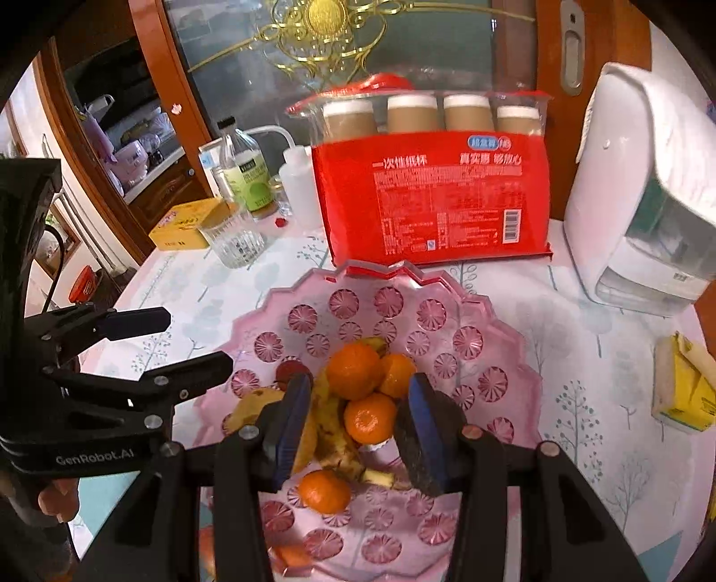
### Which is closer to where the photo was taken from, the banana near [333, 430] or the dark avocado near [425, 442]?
dark avocado

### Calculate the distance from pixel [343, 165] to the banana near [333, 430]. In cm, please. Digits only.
24.8

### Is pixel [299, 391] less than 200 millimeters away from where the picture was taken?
yes

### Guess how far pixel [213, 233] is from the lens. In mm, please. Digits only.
336

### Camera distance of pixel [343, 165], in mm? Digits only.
249

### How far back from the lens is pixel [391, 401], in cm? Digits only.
21.2

